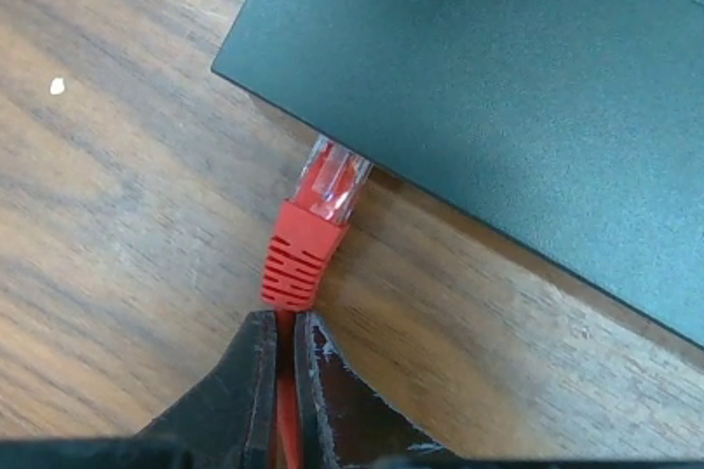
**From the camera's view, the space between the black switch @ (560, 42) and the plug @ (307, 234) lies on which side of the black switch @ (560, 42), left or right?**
Left.

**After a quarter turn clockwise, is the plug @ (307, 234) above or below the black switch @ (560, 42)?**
Above.

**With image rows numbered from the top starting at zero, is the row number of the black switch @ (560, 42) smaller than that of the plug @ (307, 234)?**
Yes.

